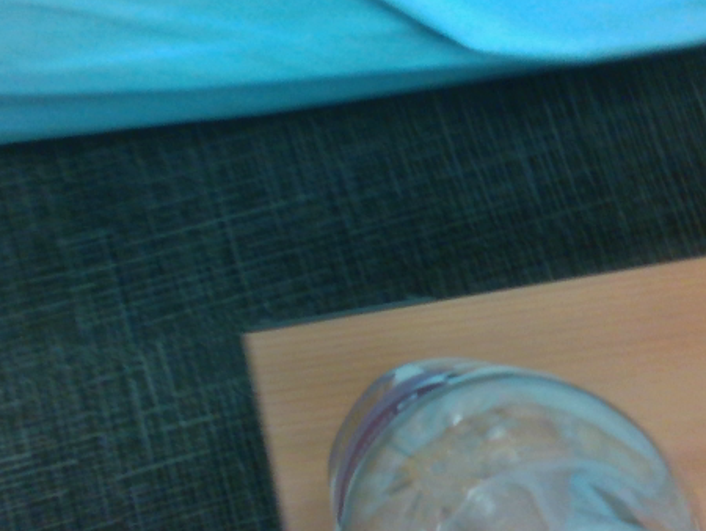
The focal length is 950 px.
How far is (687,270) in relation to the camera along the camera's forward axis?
0.380 meters

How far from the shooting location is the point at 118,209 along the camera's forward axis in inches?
33.43

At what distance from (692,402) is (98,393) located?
57.4 cm

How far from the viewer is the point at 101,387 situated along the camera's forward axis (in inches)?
32.58

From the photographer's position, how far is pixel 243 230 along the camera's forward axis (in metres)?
0.856

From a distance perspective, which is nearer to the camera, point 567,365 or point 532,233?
point 567,365

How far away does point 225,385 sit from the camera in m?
0.837

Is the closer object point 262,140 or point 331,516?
point 331,516

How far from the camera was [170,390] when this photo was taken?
2.731 feet

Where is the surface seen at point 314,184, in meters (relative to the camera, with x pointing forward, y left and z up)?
(0.866, 0.035, 0.074)

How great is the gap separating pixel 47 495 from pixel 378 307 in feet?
1.072

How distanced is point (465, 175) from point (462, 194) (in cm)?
1.8

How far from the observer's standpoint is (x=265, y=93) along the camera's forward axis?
2.113 feet

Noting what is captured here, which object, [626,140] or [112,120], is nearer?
[112,120]

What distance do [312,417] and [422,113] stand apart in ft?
1.839

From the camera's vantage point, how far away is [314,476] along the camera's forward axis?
364mm

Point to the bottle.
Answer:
[510, 489]

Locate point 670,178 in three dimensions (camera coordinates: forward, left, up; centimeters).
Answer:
(89.3, -29.2, 8.1)
